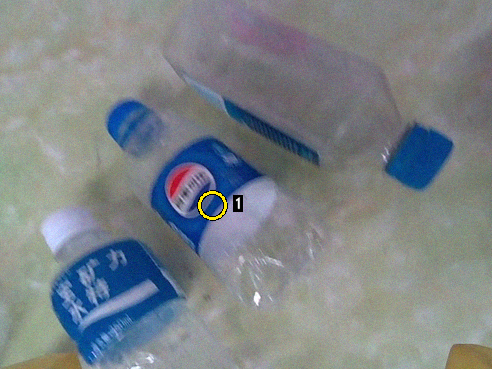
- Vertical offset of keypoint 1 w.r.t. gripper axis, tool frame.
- up: 0.7 centimeters
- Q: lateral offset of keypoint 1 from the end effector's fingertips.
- left: 2.3 centimeters
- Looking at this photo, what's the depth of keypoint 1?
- approximately 17.6 centimeters
